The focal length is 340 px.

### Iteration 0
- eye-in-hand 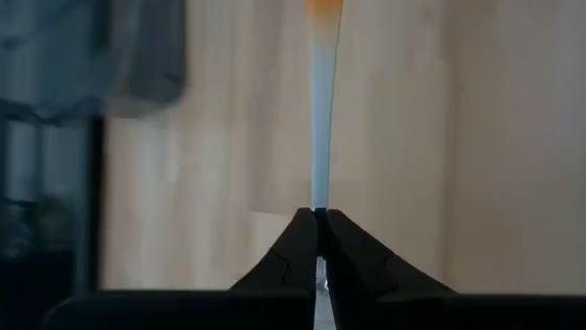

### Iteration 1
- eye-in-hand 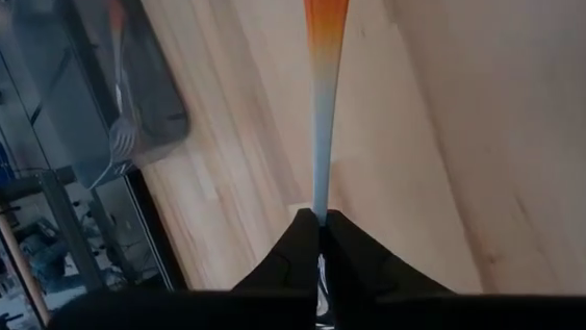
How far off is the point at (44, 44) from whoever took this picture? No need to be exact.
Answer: 363 mm
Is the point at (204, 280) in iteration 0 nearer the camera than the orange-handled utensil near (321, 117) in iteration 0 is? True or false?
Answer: false
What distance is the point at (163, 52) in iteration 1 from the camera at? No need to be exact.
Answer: 335 mm
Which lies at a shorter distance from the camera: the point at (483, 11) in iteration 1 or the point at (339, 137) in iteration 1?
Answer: the point at (483, 11) in iteration 1
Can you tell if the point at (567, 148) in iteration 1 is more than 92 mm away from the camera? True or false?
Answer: true
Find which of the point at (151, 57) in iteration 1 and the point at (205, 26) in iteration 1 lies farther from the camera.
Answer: the point at (151, 57) in iteration 1
